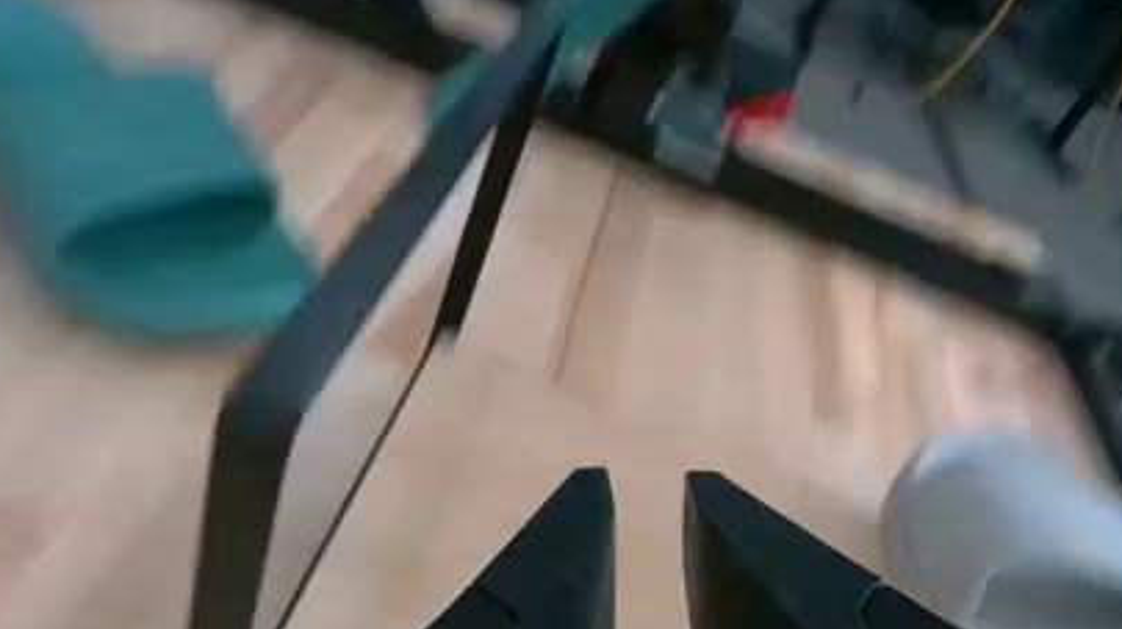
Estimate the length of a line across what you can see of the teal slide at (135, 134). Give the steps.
True span ≈ 9.9 cm
Endpoints: (3, 215), (211, 88)
Span in pixels = √((211 − 3)² + (215 − 88)²) = 244 px
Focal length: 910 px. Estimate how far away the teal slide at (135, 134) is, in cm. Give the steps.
Distance from the camera = focal length × true span / span in pixels = 910 × 9.9 / 244 = 36.9 cm
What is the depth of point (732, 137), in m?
0.677
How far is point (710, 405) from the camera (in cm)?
46.2
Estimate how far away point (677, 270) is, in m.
0.551
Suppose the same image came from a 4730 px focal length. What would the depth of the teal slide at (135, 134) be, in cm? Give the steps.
Distance from the camera = focal length × true span / span in pixels = 4730 × 9.9 / 244 = 191.9 cm
